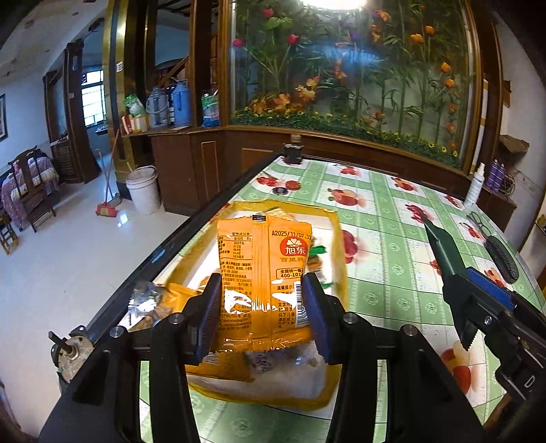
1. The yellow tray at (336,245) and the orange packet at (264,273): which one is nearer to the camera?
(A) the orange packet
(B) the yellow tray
(A)
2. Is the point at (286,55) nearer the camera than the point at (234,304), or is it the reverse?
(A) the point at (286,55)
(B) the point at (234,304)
(B)
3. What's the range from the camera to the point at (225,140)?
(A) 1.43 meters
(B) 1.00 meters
(A)
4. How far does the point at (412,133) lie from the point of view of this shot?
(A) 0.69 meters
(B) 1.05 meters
(B)
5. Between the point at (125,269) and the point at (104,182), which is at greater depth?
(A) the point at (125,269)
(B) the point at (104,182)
(B)
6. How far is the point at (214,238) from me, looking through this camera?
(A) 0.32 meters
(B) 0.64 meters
(A)
